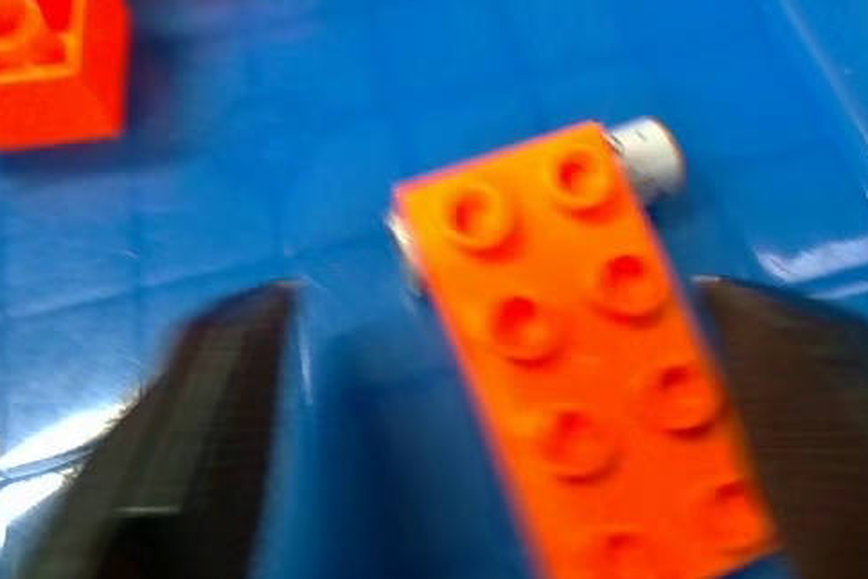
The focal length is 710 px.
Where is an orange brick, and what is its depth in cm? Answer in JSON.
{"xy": [579, 365], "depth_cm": 9.3}
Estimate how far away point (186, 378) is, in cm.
7.4
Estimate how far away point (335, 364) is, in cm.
11.0
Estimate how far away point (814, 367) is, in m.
0.072
